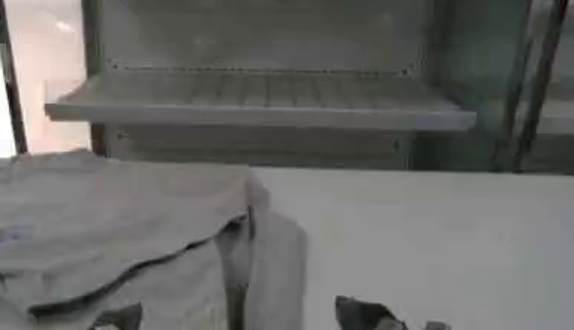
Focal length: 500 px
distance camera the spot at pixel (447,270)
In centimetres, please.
Approximately 36.7 centimetres
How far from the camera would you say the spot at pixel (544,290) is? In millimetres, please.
Approximately 351 millimetres
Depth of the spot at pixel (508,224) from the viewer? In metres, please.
Approximately 0.455 metres
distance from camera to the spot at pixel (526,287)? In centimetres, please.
Approximately 35.4 centimetres
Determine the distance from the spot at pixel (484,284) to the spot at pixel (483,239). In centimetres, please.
Approximately 7.6 centimetres
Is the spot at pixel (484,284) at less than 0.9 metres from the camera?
Yes
